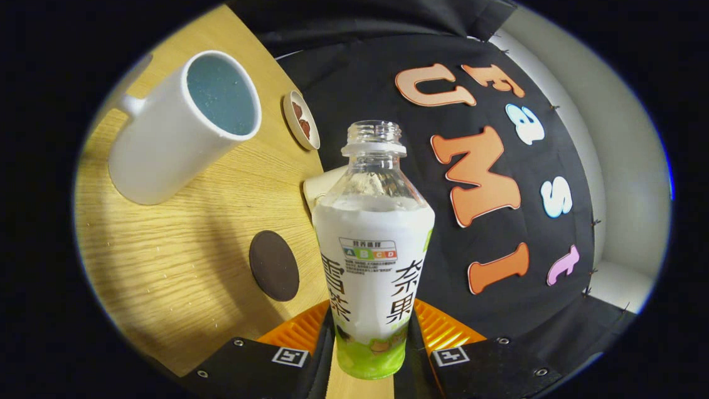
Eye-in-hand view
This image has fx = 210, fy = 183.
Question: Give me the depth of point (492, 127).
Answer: ~55.6 centimetres

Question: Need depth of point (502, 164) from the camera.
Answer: ~55.0 centimetres

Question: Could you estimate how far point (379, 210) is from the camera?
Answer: ~7.7 centimetres

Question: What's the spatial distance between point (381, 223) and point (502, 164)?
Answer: ~69.1 centimetres

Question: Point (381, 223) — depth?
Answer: ~7.4 centimetres

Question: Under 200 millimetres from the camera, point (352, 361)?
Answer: yes

